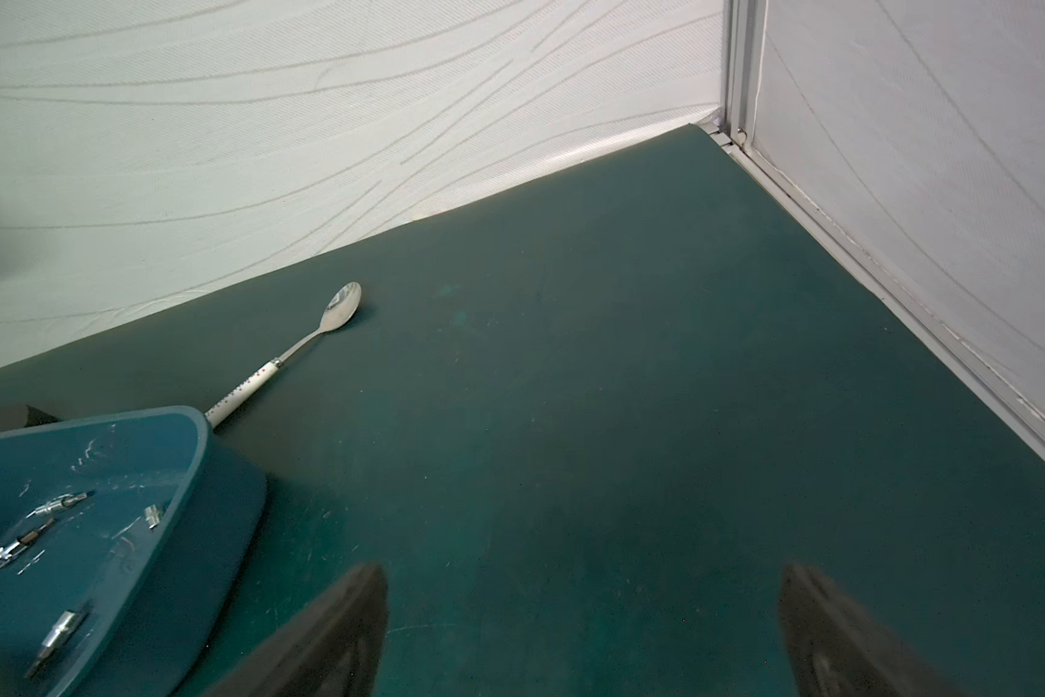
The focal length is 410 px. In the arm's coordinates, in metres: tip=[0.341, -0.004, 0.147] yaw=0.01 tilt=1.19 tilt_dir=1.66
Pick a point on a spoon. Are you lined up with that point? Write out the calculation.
Spoon: at (341, 310)
Where the gripper would land if lowered vertically: (626, 671)
Offset right in the picture: about -0.248 m
Offset up in the picture: about 0.265 m
Picture right, in the arm's axes = (cos(yaw), sin(yaw)) = (cos(0.01), sin(0.01)) = (1.000, 0.010)
Picture up, in the arm's axes = (-sin(yaw), cos(yaw)) = (-0.010, 1.000)
Move = offset right * picture right + offset up * picture up = -0.248 * (1.000, 0.010) + 0.265 * (-0.010, 1.000) = (-0.251, 0.263) m
Target = tip + move = (0.341, -0.004) + (-0.251, 0.263) = (0.090, 0.259) m
Length of the move = sqrt((-0.251)^2 + 0.263^2) = 0.364 m
Lined up (within 0.02 m)? 0.364 >= 0.02, so no
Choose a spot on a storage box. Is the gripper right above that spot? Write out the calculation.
Storage box: at (92, 525)
Where the gripper would land if lowered vertically: (626, 671)
Offset right in the picture: about -0.389 m
Offset up in the picture: about 0.086 m
Picture right, in the arm's axes = (cos(yaw), sin(yaw)) = (cos(0.01), sin(0.01)) = (1.000, 0.010)
Picture up, in the arm's axes = (-sin(yaw), cos(yaw)) = (-0.010, 1.000)
Move = offset right * picture right + offset up * picture up = -0.389 * (1.000, 0.010) + 0.086 * (-0.010, 1.000) = (-0.390, 0.082) m
Target = tip + move = (0.341, -0.004) + (-0.390, 0.082) = (-0.049, 0.078) m
Length of the move = sqrt((-0.390)^2 + 0.082^2) = 0.399 m
Lined up (within 0.02 m)? 0.399 >= 0.02, so no
